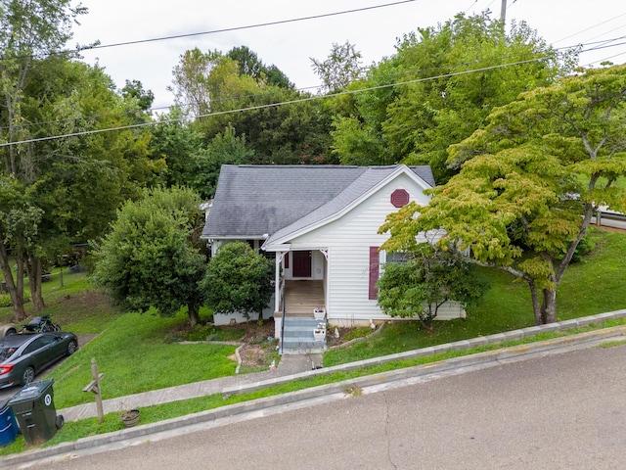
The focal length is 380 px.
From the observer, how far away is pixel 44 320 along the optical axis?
15.6 m

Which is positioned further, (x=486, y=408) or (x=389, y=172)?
(x=389, y=172)

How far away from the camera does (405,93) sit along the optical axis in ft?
64.0

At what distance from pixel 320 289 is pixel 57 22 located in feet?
55.9

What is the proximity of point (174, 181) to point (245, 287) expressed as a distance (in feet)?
60.1

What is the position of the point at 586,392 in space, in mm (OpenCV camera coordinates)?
(4534, 2603, 6383)

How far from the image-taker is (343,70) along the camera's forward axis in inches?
1586

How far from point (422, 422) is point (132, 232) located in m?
10.2

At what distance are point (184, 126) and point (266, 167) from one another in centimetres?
1489

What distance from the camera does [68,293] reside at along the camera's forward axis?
898 inches

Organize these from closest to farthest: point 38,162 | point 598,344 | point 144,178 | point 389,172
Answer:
1. point 598,344
2. point 389,172
3. point 38,162
4. point 144,178

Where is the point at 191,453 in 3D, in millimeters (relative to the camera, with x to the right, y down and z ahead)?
(-1969, 3534, 6223)

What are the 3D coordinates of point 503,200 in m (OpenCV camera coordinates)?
(4.26, -0.78, 8.62)

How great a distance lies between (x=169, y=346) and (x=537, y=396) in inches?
409

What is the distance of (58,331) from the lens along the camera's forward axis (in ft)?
49.2

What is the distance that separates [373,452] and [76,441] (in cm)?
547

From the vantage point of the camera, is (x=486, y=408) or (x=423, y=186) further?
(x=423, y=186)

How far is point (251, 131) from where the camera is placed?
32656mm

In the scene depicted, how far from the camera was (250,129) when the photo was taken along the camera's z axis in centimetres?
3269

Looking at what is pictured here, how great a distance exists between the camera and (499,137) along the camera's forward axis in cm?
1023

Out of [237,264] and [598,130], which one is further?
[237,264]

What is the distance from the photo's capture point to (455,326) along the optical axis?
1166 cm

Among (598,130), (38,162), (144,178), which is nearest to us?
(598,130)
